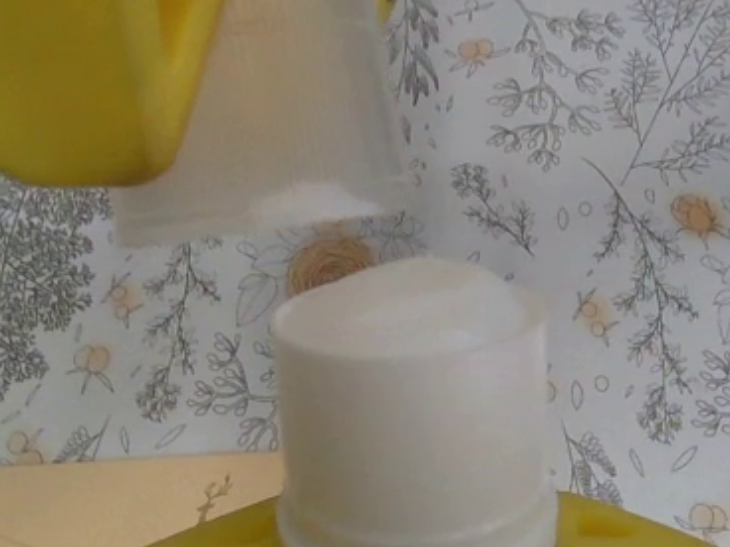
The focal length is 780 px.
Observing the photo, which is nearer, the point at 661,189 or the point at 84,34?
the point at 84,34

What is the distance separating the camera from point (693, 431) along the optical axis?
29.7 cm

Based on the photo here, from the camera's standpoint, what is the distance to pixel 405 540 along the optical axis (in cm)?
5.9

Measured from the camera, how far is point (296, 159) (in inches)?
2.49

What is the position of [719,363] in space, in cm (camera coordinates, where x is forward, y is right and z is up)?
(30.6, 14.4, -3.7)

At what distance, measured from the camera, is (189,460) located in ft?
1.013

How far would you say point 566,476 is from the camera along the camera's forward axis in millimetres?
295

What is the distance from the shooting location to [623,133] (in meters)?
0.353

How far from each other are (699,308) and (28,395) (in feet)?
0.924

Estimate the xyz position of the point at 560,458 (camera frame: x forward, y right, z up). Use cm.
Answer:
(29.7, 7.6, -7.2)

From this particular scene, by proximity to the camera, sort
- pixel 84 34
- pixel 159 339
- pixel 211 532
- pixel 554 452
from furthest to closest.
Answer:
pixel 159 339 → pixel 554 452 → pixel 211 532 → pixel 84 34

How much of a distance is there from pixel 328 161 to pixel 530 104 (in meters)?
0.319

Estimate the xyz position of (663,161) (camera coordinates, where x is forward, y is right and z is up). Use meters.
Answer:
(0.345, 0.137, 0.051)

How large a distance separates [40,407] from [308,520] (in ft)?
0.966

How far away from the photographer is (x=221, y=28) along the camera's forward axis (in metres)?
0.061

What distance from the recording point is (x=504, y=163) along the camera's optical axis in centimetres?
35.2

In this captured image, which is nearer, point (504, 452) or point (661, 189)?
point (504, 452)

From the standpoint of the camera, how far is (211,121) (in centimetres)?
6.2

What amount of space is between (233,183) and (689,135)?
1.093 ft

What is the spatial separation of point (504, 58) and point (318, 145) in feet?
1.098

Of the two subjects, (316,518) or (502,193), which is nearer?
(316,518)

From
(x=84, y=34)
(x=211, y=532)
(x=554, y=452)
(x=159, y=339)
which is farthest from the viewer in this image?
(x=159, y=339)

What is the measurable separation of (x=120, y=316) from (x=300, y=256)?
81 mm
